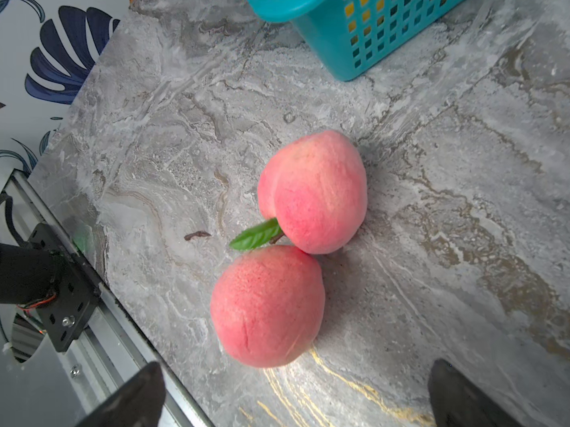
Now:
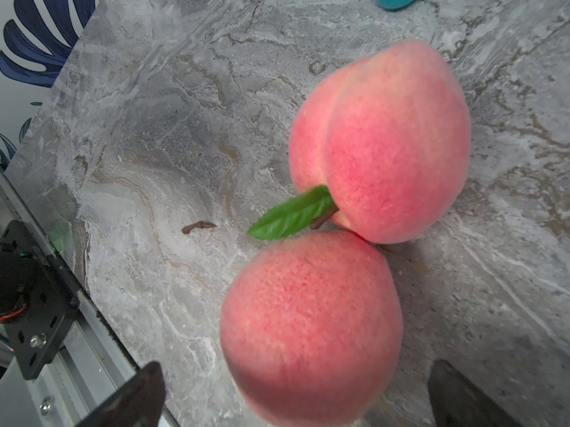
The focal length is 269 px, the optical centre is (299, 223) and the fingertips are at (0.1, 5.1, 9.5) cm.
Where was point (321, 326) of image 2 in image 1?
[266, 301]
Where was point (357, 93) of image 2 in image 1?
[291, 168]
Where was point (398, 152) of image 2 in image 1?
[310, 205]
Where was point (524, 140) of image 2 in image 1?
[416, 187]
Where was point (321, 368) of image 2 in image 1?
[266, 325]
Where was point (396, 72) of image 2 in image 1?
[313, 157]
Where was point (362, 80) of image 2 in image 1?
[295, 160]
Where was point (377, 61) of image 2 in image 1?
[306, 146]
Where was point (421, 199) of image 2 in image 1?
[327, 230]
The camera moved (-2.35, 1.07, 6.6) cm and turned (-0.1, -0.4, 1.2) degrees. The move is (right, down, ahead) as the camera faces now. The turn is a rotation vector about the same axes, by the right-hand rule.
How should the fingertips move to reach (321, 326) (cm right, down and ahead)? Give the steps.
Same point in image 1: (266, 301)
Lens distortion: small
Corrected for the turn = (266, 301) rotated by (0.1, 0.4, -1.2) degrees = (270, 301)
Parallax in x = 270 − 321 = -51 px
Pixels from centre = 270 − 299 = -29 px
Depth = (focal length × move right − pixels from centre × move ahead) ÷ parallax = (269 × (-2.35) − (-29) × 6.6) ÷ (-51) = (-632.15 − (-191.4)) ÷ (-51) = -440.75 ÷ (-51) = 8.6 cm
Right of the camera ≈ 0.7 cm
Down from the camera ≈ 3.1 cm
Offset = (right, down, depth) − fingertips = (0.7, 3.1, 8.6) − (0.1, 5.1, 9.5) = (0.6, -2.0, -0.9) cm
Between the fingers? no
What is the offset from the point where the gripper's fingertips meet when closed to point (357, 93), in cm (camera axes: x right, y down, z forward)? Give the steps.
Same point in image 1: (291, 168)
Lens distortion: small
Corrected for the turn = (291, 168) rotated by (0.1, 0.4, -1.2) degrees = (292, 168)
Parallax in y = 168 − 93 = 75 px
Pixels from centre = 168 − 223 = -55 px
Depth = (focal length × move down − pixels from centre × move ahead) ÷ parallax = (269 × 1.07 − (-55) × 6.6) ÷ 75 = (287.83 − (-363)) ÷ 75 = 650.83 ÷ 75 = 8.7 cm
Right of the camera ≈ 1.9 cm
Down from the camera ≈ -3.9 cm
Offset = (right, down, depth) − fingertips = (1.9, -3.9, 8.7) − (0.1, 5.1, 9.5) = (1.8, -9.0, -0.8) cm
Between the fingers? no
